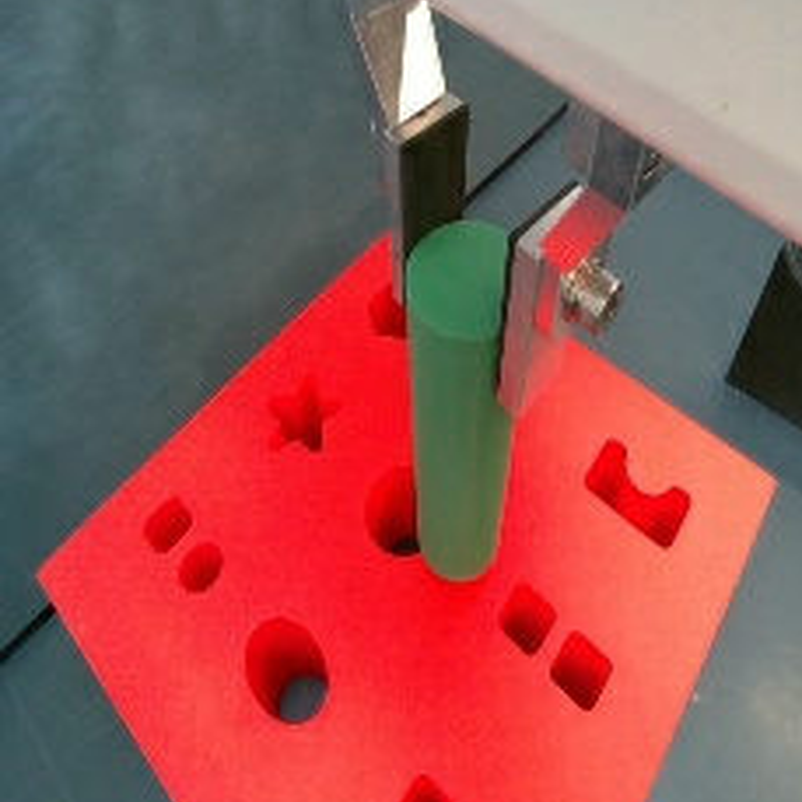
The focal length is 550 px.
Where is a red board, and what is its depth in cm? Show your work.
Location: (534, 705)
Endpoints: (141, 474), (667, 751)
Size in pixels = sqrt((667 - 141)^2 + (751 - 474)^2) = 594 px
True size ≈ 23.8 cm
Depth = focal length * true size / size in pixels = 550 * 23.8 / 594 = 22.0 cm
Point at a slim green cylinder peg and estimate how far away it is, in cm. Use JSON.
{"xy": [457, 278], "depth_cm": 14.0}
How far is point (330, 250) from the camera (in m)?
0.358
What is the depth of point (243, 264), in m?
0.327
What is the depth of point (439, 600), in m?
0.221
